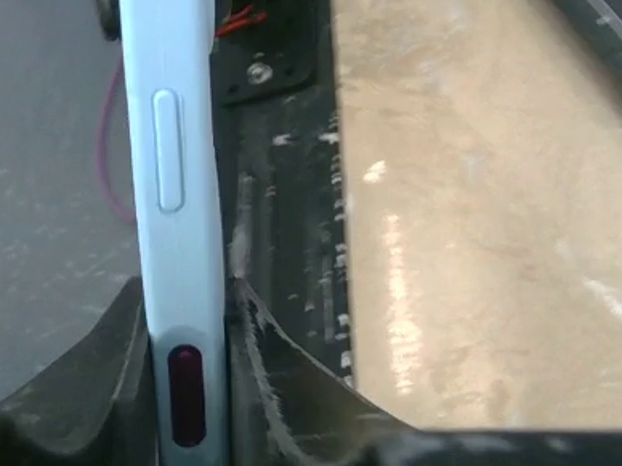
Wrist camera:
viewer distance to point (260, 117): 44.0 cm
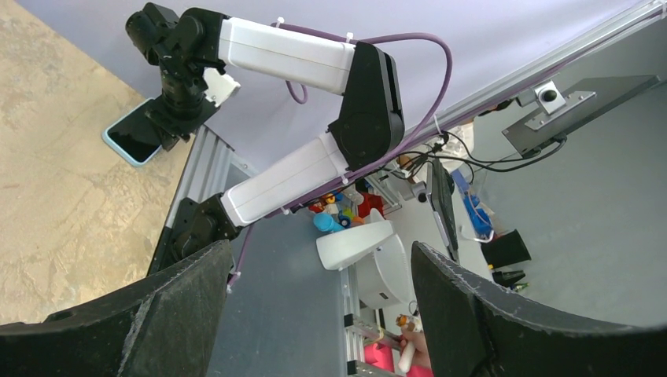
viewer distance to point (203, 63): 44.3 cm
